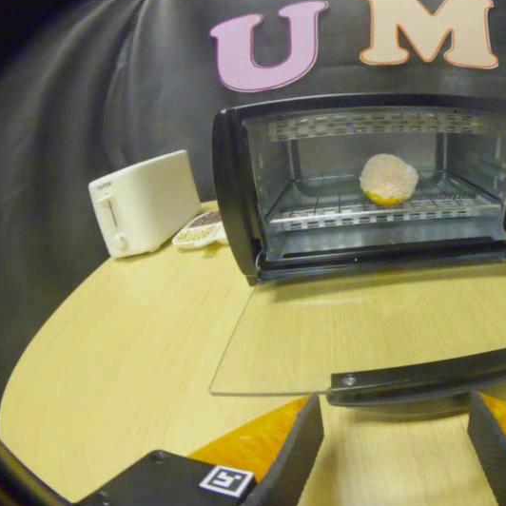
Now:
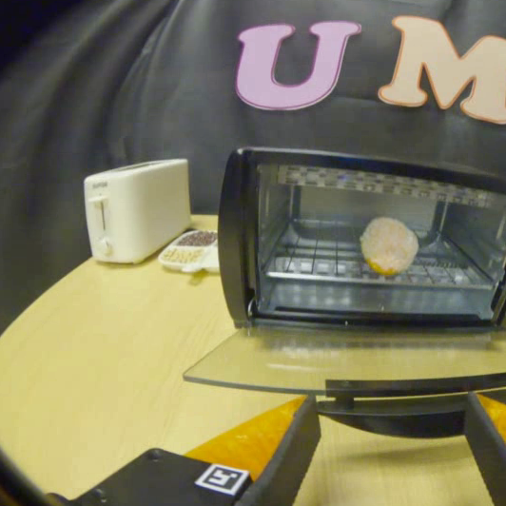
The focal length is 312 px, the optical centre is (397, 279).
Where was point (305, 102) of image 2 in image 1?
[291, 77]
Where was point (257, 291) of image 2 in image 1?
[263, 241]
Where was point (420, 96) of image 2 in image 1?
[402, 54]
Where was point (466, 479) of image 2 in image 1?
hidden
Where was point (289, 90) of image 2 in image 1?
[272, 70]
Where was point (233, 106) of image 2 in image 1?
[220, 95]
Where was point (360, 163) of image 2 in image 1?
[343, 100]
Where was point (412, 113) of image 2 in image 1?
[398, 71]
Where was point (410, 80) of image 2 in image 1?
[388, 41]
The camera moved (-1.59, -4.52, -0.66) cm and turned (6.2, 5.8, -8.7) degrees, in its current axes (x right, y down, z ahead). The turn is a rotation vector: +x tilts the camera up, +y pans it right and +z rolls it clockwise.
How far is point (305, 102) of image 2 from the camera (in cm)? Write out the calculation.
In image 1: (291, 77)
Lens distortion: too large to triangulate
Depth ≈ 57.8 cm
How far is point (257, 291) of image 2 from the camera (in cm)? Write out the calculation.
In image 1: (263, 241)
Lens distortion: too large to triangulate
Depth ≈ 26.5 cm
